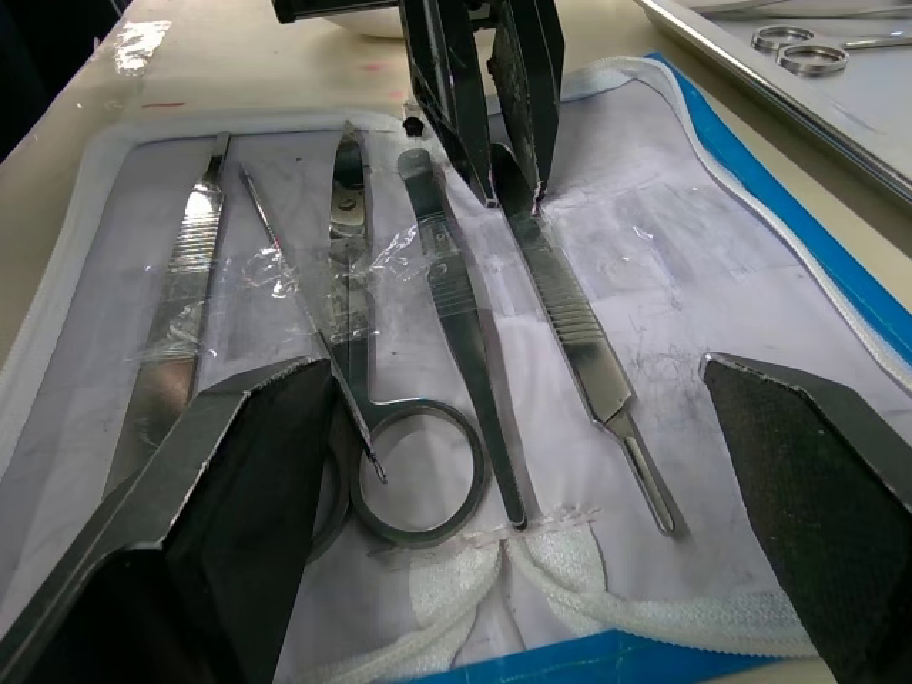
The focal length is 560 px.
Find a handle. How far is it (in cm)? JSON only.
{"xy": [622, 426], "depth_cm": 10.2}
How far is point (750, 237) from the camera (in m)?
0.134
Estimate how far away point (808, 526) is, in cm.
7.2
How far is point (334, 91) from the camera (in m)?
0.216
